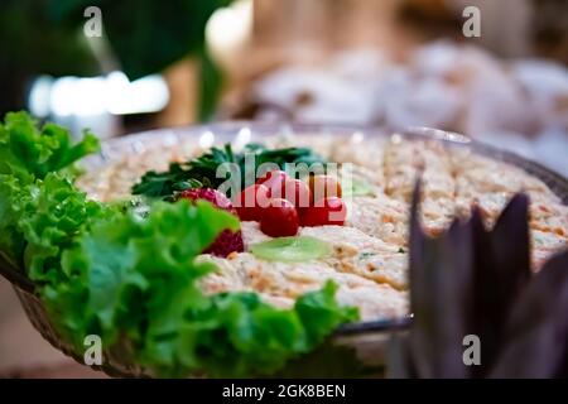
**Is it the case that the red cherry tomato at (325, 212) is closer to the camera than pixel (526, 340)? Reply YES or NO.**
NO

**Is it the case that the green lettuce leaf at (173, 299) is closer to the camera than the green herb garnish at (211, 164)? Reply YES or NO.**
YES

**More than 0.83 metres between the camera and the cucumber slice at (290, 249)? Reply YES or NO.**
NO

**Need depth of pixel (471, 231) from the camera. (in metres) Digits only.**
0.536

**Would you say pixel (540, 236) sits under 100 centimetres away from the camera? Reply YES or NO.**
YES

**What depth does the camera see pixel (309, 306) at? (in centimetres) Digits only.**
55.2

